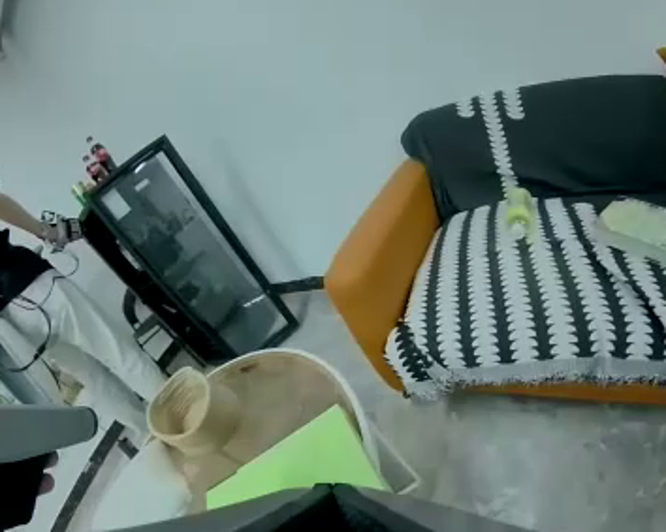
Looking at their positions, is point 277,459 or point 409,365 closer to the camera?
point 277,459

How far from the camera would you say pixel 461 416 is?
26.65 inches

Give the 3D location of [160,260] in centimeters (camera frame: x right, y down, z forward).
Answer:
(-69.4, -5.1, 108.1)

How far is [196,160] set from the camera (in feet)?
4.53

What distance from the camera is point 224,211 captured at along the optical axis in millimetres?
1545

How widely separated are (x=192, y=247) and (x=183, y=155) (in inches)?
22.48

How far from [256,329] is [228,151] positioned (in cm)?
85.2

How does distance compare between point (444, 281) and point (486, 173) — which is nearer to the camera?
point (444, 281)

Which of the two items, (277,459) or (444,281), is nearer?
(277,459)

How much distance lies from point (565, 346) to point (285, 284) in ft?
4.98

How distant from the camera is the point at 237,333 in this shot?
4.322 feet

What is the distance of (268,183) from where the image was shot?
131.6cm

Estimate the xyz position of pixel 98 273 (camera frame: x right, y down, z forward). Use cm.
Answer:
(-154.6, -3.7, 162.0)

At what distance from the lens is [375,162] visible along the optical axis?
1053 millimetres

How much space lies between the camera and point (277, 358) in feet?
1.83

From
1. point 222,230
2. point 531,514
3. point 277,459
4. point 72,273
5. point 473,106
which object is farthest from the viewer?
point 72,273

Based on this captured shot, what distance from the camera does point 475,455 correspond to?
1.867 feet

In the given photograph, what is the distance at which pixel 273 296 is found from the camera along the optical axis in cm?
133.1

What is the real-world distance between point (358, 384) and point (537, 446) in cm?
60.5

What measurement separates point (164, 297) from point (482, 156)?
4.846ft

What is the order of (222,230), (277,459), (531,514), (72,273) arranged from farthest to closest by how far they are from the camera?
(72,273)
(222,230)
(531,514)
(277,459)

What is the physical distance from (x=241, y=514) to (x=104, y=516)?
560 millimetres

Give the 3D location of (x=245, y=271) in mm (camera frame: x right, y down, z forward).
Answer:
(-397, 16, 1286)
